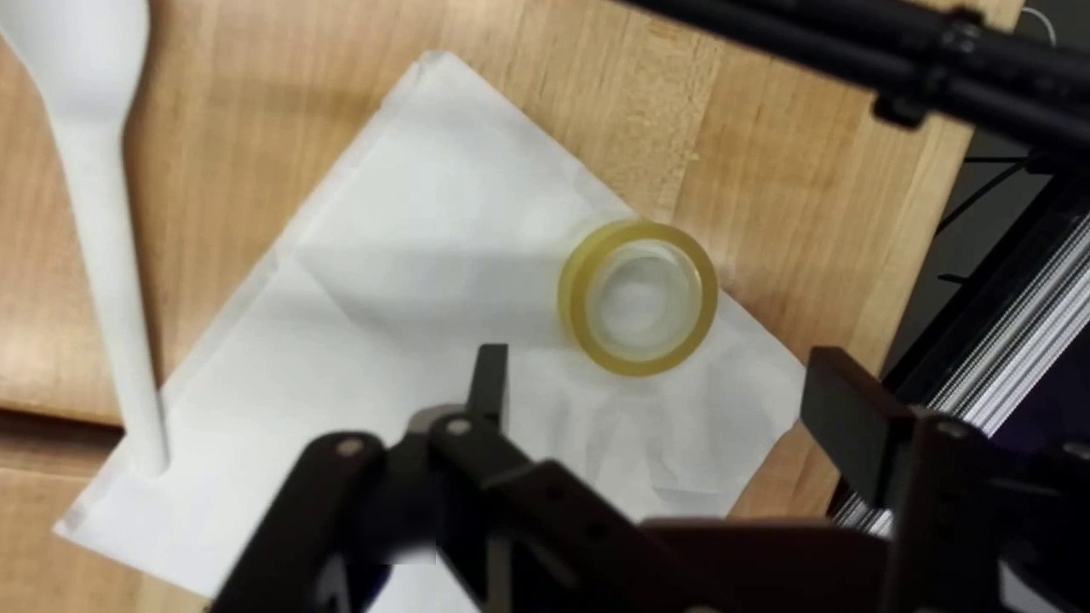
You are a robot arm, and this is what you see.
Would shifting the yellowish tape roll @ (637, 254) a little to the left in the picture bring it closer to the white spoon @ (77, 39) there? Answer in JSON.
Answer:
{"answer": "yes"}
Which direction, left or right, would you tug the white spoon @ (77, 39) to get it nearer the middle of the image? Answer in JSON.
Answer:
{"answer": "right"}
